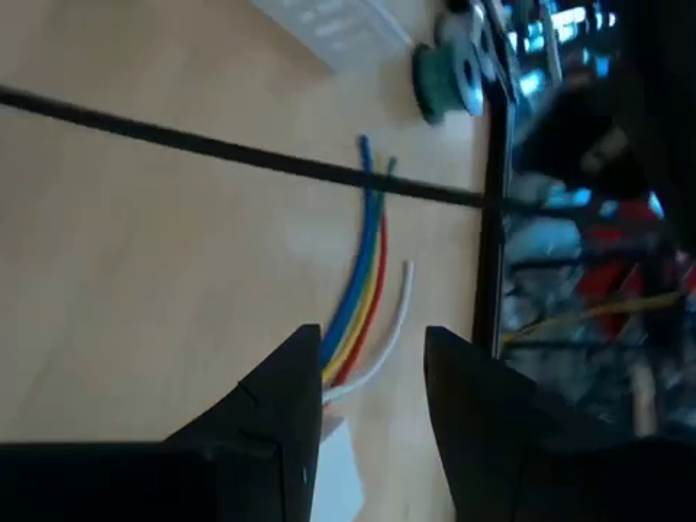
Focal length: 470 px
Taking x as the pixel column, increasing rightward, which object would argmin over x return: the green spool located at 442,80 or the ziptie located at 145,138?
the ziptie

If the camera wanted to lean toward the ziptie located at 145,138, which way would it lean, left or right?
left

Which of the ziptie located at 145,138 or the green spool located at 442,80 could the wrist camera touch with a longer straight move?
the green spool

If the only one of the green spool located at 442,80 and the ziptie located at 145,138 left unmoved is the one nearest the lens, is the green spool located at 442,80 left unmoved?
no

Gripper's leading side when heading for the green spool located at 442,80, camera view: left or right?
right

